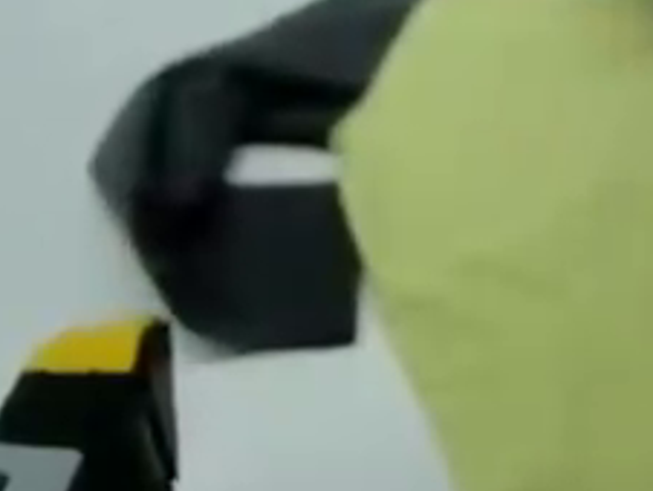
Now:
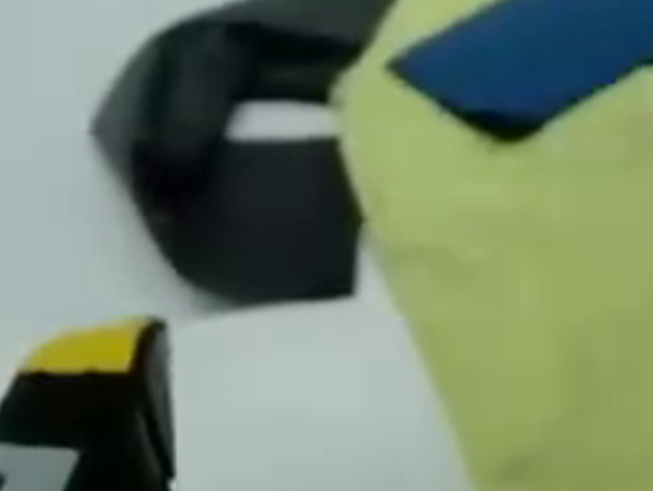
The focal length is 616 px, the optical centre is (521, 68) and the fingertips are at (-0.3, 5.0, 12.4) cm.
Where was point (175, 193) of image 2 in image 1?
[175, 238]
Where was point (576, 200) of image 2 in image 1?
[577, 247]
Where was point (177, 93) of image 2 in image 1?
[176, 135]
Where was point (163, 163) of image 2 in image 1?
[163, 207]
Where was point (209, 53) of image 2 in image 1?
[208, 94]
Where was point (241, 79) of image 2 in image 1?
[240, 122]
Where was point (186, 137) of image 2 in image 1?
[185, 180]
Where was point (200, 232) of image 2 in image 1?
[201, 279]
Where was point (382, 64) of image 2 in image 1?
[382, 108]
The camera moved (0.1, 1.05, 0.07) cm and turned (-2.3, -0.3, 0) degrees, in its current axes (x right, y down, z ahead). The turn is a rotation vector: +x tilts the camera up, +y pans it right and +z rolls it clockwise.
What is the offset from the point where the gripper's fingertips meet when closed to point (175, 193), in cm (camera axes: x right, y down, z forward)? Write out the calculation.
Same point in image 1: (175, 238)
Lens distortion: too large to triangulate
Estimated depth ~ 23.6 cm
Right of the camera ~ -15.2 cm
Down from the camera ~ 5.5 cm
From the fingertips = (right, down, depth) - fingertips = (-15.2, 5.5, 23.6) - (-0.3, 5.0, 12.4) = (-14.9, 0.5, 11.2) cm
Between the fingers? no
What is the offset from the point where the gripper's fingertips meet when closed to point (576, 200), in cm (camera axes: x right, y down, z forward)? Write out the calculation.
Same point in image 1: (577, 247)
Lens distortion: too large to triangulate
Estimated depth ~ 26.3 cm
Right of the camera = (x - centre x) * depth / focal length = (576 - 521) * 26.3 / 616 = 2.3 cm
Down from the camera = (y - centre y) * depth / focal length = (200 - 68) * 26.3 / 616 = 5.6 cm
From the fingertips = (right, down, depth) - fingertips = (2.3, 5.6, 26.3) - (-0.3, 5.0, 12.4) = (2.6, 0.6, 13.9) cm
Between the fingers? no
